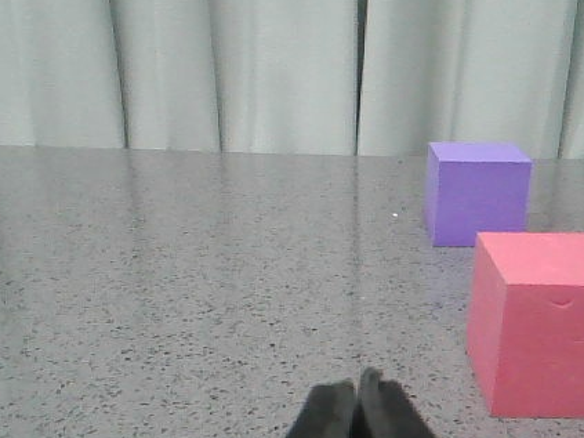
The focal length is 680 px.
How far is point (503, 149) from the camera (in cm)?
47.2
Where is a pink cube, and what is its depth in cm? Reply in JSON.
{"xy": [563, 304], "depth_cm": 26.0}
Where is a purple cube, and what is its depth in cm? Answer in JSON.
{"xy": [478, 180], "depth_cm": 44.7}
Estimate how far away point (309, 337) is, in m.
0.339
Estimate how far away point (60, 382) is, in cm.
29.8
